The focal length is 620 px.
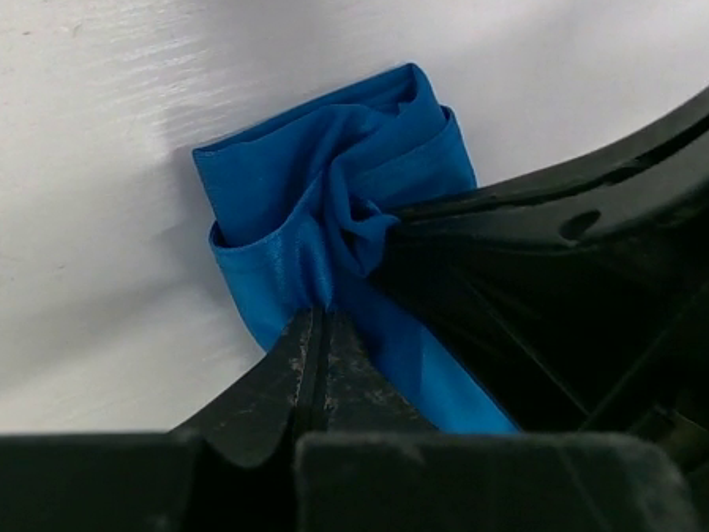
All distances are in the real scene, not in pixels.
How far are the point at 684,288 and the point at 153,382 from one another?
13.9cm

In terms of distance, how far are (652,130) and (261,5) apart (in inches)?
3.89

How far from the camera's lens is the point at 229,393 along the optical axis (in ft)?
0.302

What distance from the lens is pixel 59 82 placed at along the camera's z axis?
5.52 inches

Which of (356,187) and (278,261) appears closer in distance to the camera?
(278,261)

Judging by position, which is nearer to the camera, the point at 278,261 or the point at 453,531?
the point at 453,531

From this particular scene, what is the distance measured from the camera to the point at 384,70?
18.1 centimetres

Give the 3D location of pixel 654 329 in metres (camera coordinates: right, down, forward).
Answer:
(0.055, 0.012, 0.113)

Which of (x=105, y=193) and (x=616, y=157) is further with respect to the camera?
(x=105, y=193)

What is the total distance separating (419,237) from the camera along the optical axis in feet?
0.493

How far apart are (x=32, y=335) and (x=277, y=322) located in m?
0.064

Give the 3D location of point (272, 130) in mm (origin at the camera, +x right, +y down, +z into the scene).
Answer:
(-22, -37, 165)

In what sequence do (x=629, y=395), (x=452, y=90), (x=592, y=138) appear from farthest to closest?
(x=592, y=138) > (x=452, y=90) > (x=629, y=395)

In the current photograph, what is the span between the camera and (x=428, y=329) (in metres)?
0.165

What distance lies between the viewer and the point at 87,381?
0.168 metres

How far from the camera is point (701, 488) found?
111 mm

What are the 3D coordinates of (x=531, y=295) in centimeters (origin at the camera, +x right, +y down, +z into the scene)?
(3.9, 0.6, 13.5)

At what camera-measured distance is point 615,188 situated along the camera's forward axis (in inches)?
4.54

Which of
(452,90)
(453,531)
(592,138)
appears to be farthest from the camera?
(592,138)

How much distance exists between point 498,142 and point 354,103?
0.061 metres

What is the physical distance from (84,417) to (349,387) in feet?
0.360

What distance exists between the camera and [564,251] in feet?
0.383

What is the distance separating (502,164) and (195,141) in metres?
0.109
